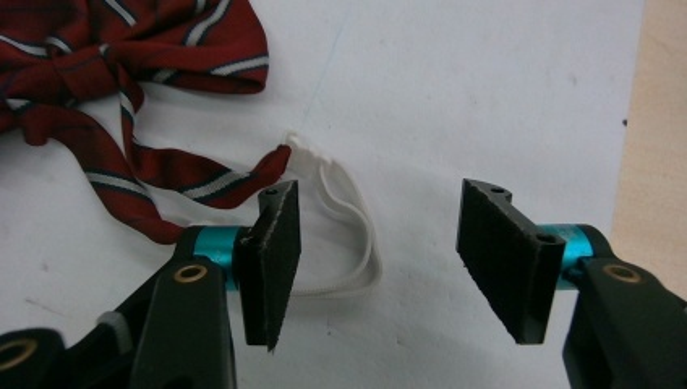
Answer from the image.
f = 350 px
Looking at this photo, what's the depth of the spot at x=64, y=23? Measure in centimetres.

13.8

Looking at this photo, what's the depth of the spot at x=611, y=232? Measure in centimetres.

13.3

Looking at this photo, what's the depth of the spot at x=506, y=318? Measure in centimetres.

7.8

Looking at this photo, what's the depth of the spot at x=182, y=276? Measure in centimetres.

6.6

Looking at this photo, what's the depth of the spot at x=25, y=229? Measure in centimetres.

12.3

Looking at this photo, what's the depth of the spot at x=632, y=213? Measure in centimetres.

13.6

